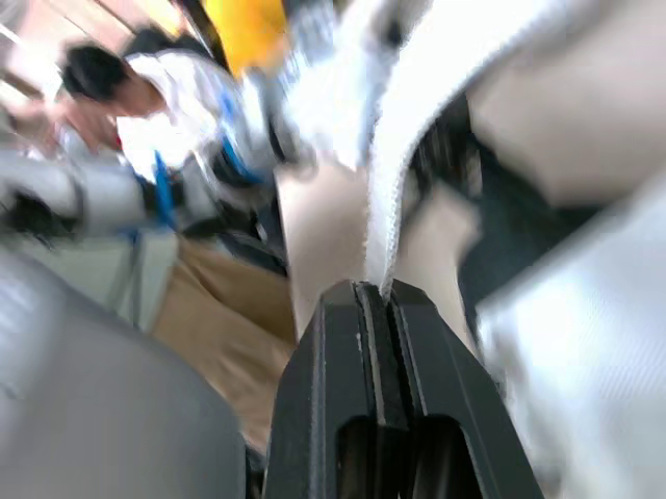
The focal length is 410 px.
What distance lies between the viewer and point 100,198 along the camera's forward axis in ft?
1.047

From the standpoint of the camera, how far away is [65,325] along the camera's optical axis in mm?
253

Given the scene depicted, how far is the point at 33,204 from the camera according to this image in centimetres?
29.0

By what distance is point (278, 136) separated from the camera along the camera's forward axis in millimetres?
284

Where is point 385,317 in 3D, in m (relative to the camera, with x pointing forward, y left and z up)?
(0.073, -0.009, -0.012)

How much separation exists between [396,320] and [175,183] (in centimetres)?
32.7

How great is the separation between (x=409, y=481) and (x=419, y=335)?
22 mm

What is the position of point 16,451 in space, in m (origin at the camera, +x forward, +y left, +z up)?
(0.197, 0.157, -0.099)

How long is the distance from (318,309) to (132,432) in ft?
0.743

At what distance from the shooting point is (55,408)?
22.0cm

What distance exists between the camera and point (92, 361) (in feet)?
0.821

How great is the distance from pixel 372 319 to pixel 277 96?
0.229m

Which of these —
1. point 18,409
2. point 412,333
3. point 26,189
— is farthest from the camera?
point 26,189

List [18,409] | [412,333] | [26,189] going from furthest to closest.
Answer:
[26,189] > [18,409] > [412,333]

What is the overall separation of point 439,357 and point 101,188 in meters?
0.333

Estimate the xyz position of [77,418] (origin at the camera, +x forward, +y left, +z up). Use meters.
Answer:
(0.225, 0.145, -0.094)

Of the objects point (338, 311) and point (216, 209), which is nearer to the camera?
point (338, 311)

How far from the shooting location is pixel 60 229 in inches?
12.07

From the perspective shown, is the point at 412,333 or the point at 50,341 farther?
the point at 50,341

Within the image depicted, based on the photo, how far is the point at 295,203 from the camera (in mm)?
445

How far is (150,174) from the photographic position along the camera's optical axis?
35.0 cm
